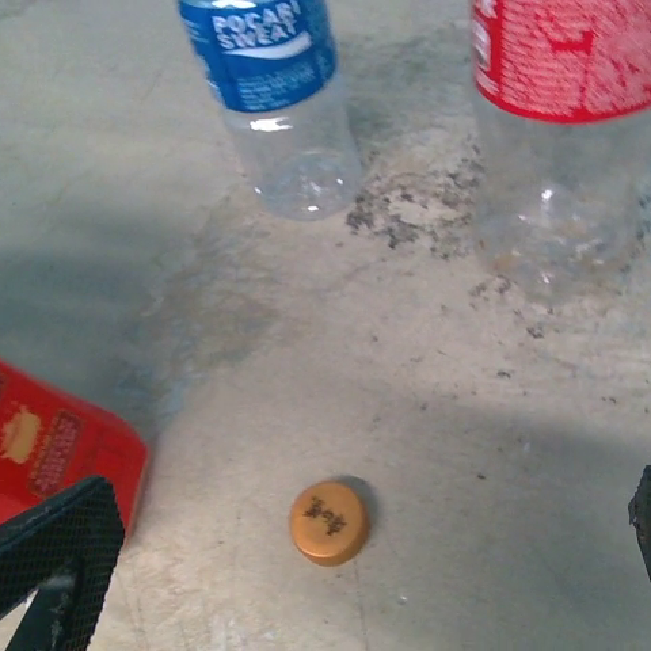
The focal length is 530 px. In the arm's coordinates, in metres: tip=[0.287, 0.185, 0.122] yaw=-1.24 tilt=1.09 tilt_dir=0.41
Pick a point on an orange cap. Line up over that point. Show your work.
Orange cap: at (328, 522)
Spot straight below the gripper: (429, 595)
Offset right in the image ≈ -0.035 m
Offset up in the image ≈ 0.024 m
Image right, in the arm's axes = (cos(yaw), sin(yaw)) = (cos(-1.24), sin(-1.24)) = (0.325, -0.946)
Image up, in the arm's axes = (-sin(yaw), cos(yaw)) = (0.946, 0.325)
Move = offset right × image right + offset up × image up = -0.035 × (0.325, -0.946) + 0.024 × (0.946, 0.325) = (0.011, 0.041) m
New position = tip + move = (0.287, 0.185) + (0.011, 0.041) = (0.298, 0.226) m
Length of the move = √(0.011² + 0.041²) = 0.042 m
Lined up before the move (within 0.02 m)? 0.042 ≥ 0.02, so no
